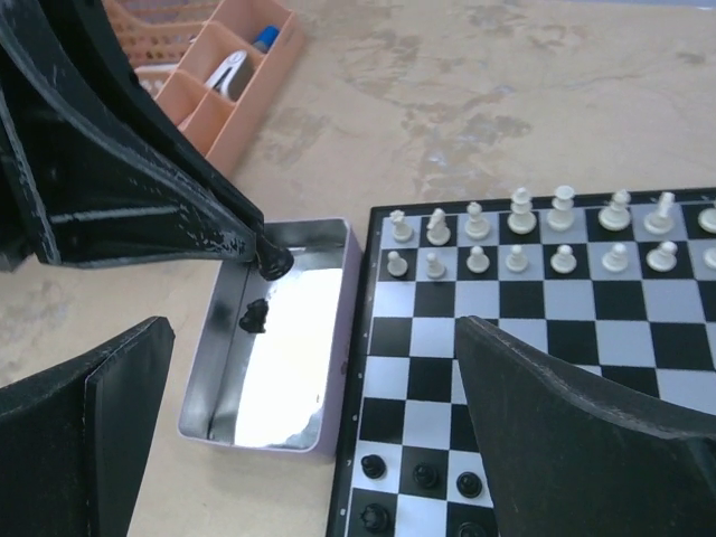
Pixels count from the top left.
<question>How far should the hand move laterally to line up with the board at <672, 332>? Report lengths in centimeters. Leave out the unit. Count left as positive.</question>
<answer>-23.3</answer>
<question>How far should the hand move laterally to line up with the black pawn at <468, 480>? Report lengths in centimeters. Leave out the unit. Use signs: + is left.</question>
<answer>-9.7</answer>
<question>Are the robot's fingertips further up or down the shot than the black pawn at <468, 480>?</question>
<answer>Up</answer>
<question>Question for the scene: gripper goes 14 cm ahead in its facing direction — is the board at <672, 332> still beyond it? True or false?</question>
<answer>False</answer>
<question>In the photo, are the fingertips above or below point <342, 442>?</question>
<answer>Above</answer>
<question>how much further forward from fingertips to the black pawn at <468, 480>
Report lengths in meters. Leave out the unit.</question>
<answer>0.009</answer>
